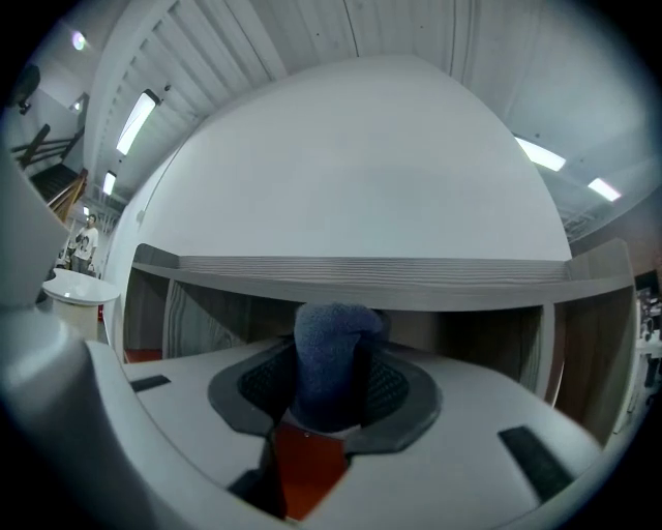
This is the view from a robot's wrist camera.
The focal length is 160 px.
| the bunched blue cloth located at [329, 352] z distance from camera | 7.3 centimetres |
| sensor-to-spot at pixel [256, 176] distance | 35.6 centimetres |
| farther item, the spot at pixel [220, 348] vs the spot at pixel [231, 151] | The spot at pixel [231, 151] |
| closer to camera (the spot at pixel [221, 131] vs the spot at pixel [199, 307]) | The spot at pixel [199, 307] |
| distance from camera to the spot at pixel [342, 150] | 30.1 centimetres |
